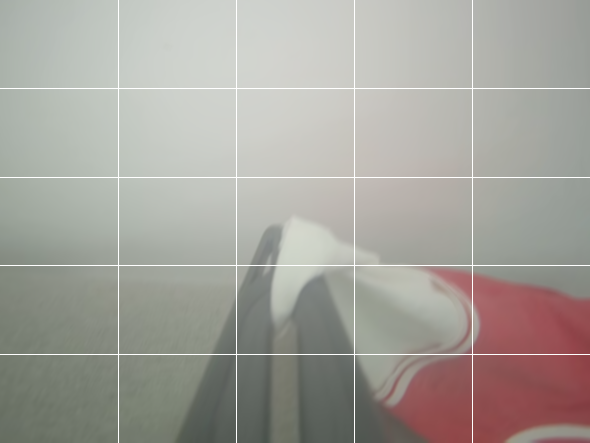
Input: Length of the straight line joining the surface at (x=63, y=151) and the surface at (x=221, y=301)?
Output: Approx. 26.2 cm.
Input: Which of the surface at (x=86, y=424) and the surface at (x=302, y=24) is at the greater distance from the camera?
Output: The surface at (x=302, y=24).
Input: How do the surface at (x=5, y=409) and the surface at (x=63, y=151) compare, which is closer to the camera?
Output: The surface at (x=5, y=409).
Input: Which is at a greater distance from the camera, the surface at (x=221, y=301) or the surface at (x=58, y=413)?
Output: The surface at (x=221, y=301).
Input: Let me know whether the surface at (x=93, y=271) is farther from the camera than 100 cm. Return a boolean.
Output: False
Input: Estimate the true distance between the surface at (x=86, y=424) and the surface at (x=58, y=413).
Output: Approx. 1.9 cm.
